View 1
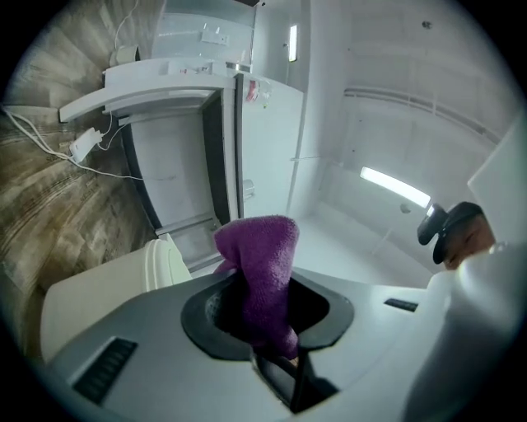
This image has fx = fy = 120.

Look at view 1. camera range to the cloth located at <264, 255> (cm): 8.2
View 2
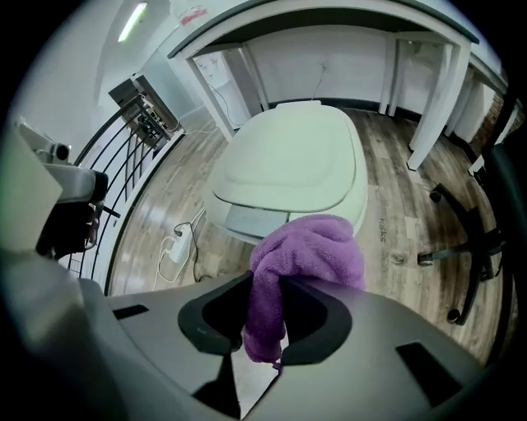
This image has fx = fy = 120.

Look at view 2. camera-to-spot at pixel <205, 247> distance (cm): 60.5
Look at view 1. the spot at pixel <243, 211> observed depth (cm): 72.3
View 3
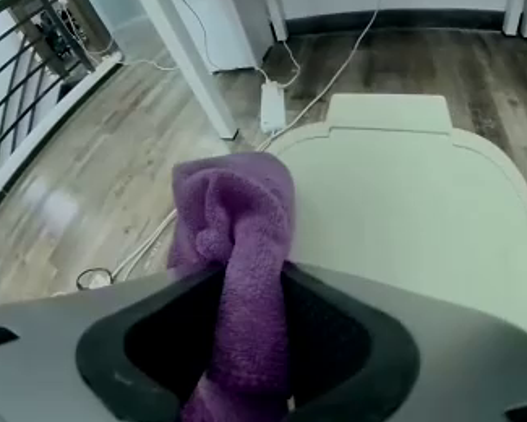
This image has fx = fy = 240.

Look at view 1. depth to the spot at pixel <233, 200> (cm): 67.8
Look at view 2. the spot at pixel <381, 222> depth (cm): 40.9
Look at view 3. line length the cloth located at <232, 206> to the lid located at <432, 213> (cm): 11.3
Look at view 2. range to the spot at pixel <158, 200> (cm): 101.0
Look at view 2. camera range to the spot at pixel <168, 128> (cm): 156.1
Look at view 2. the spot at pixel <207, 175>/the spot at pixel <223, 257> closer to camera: spot at pixel <223, 257>
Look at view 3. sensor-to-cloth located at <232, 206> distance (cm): 11.7
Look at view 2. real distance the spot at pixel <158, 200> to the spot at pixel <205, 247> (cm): 90.9
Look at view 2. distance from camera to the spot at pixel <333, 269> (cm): 8.5
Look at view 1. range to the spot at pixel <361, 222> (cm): 223.2
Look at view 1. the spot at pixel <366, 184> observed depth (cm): 203.2
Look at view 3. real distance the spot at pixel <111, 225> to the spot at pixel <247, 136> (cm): 56.8
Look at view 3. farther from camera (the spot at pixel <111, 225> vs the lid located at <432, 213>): spot at pixel <111, 225>
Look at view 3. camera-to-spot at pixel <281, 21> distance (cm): 97.2
